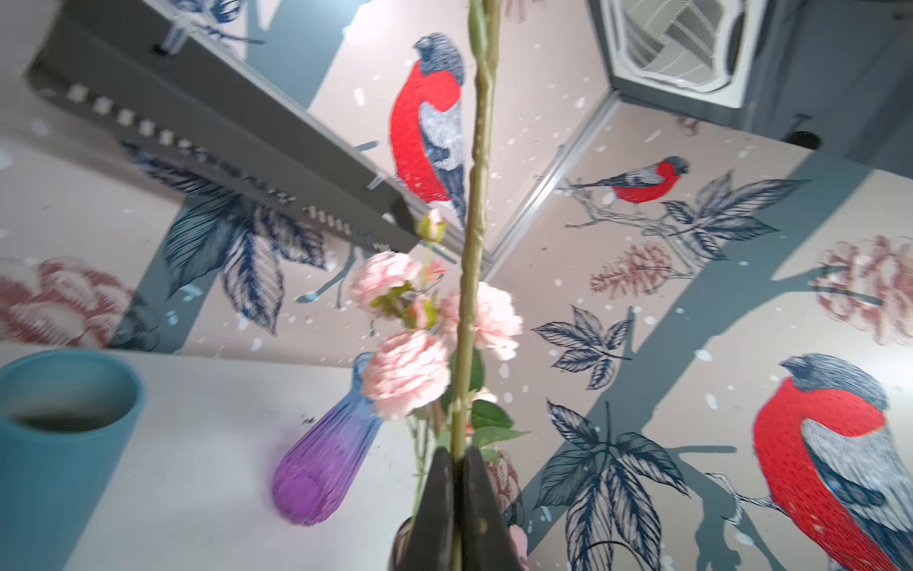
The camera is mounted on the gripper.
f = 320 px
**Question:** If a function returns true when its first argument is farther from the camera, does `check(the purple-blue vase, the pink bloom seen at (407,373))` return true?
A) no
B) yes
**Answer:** B)

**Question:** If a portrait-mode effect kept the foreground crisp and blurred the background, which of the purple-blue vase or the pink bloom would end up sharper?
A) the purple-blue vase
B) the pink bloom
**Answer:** B)

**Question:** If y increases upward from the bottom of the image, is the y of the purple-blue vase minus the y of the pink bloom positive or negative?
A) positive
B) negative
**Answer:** B)

